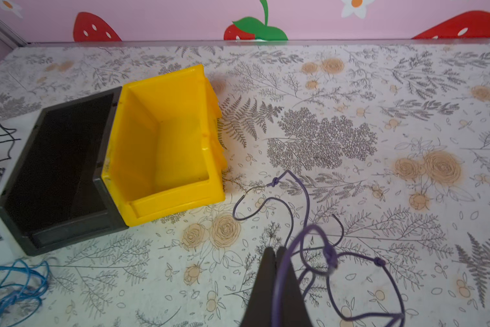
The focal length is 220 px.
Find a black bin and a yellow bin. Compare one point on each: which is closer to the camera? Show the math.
Black bin: at (56, 208), depth ≈ 29.3 cm
Yellow bin: at (164, 159), depth ≈ 33.4 cm
Compare the depths: 29.3 < 33.4
Answer: black bin
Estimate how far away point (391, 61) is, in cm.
37.7
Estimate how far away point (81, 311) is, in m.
0.247
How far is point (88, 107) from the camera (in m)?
0.325
